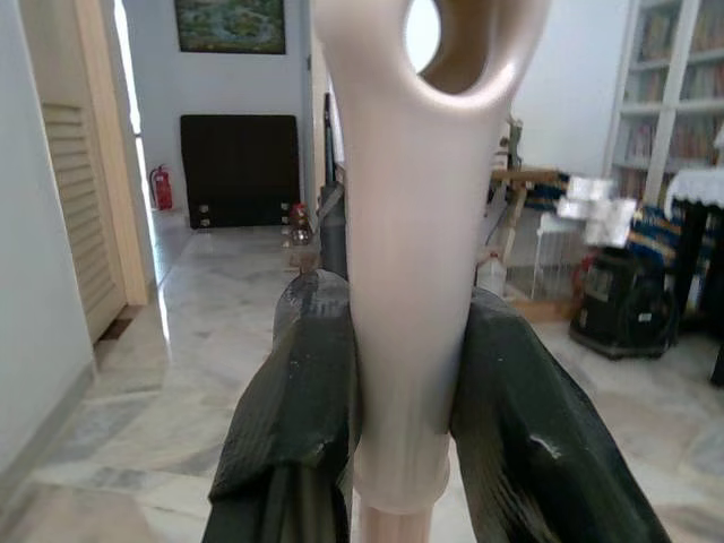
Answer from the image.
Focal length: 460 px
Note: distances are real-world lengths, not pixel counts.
How far off is the spot at x=296, y=358 from the spot at x=407, y=327?
18 mm.

How much further away from here is the spot at x=153, y=520 than the spot at x=380, y=161?
1. 942 mm 2. 1740 mm 3. 3213 mm
1

Could you estimate how far the spot at x=496, y=113 is from the camera?
1. 62 mm 2. 34 mm
1

The spot at x=372, y=224 closer than 100 mm to the lens?
1. No 2. Yes
2

